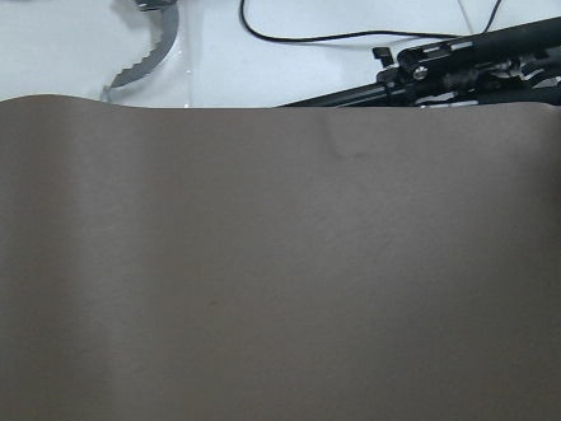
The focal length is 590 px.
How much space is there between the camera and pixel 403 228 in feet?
1.118

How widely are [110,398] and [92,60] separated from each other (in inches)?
11.82

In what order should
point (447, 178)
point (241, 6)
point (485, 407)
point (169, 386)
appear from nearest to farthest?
point (169, 386)
point (485, 407)
point (447, 178)
point (241, 6)

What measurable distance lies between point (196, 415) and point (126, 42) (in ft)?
1.083

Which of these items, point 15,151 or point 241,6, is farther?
point 241,6

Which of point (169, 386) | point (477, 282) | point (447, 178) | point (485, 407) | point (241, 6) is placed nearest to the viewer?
point (169, 386)

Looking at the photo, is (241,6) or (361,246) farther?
(241,6)

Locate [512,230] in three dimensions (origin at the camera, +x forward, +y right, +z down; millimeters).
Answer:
(355, 138, 12)

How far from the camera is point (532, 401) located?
1.016 ft

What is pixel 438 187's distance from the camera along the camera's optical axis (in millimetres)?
359

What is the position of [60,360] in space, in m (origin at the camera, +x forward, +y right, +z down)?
(0.270, -0.102, 0.069)

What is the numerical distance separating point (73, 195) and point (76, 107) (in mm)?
56

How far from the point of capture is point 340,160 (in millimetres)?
353

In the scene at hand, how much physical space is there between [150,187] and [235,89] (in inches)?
7.67

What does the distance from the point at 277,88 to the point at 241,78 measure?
0.105 feet

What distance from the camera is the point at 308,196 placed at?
33.7cm

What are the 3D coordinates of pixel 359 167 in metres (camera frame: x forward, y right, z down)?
(0.354, 0.047, -0.026)

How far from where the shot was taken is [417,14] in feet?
1.893

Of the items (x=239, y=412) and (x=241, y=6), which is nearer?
(x=239, y=412)

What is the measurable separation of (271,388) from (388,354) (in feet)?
0.211

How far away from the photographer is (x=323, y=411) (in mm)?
285

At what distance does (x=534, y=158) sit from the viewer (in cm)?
38.4

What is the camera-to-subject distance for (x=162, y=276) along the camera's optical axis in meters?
0.299
